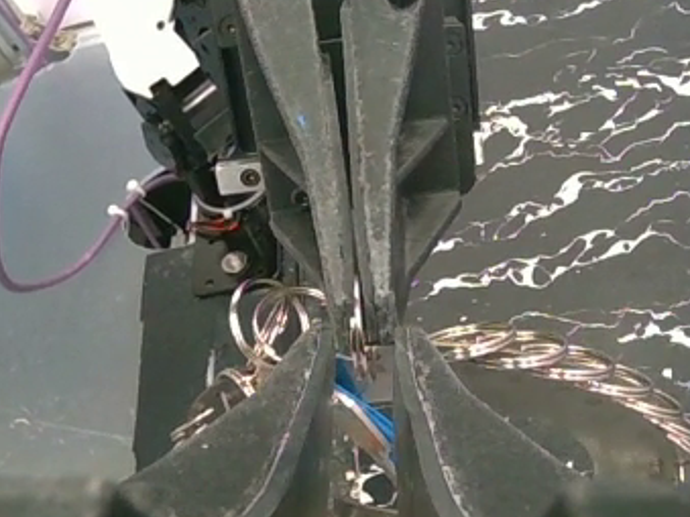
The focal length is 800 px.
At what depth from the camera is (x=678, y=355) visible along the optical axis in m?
0.482

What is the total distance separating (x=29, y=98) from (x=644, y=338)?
645 millimetres

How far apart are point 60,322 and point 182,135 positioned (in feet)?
0.635

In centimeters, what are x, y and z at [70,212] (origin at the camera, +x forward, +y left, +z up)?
(70.3, 23.9, 4.0)

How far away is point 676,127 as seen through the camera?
1.917 ft

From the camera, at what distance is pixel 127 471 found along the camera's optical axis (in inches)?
21.07

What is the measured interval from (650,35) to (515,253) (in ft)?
0.796

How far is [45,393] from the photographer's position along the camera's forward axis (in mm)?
592

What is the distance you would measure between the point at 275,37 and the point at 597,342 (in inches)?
14.81

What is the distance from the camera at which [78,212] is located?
0.700 m

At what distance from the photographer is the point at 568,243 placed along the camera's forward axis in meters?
0.549

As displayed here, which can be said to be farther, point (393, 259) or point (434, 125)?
point (434, 125)

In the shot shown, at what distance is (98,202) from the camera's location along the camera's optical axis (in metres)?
0.702

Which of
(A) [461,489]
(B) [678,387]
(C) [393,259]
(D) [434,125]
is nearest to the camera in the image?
(A) [461,489]

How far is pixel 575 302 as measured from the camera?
52.1 centimetres

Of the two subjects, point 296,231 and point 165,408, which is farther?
point 165,408

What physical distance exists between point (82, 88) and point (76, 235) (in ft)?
0.658

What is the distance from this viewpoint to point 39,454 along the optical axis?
562 millimetres

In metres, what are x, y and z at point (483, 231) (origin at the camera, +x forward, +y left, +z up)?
(0.575, -0.100, 0.020)

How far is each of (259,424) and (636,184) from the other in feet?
1.705

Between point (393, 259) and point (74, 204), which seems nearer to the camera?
point (393, 259)

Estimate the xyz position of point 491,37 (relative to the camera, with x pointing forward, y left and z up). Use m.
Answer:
(0.696, -0.130, 0.195)

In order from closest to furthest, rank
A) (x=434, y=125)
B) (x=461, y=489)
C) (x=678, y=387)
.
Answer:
1. (x=461, y=489)
2. (x=434, y=125)
3. (x=678, y=387)
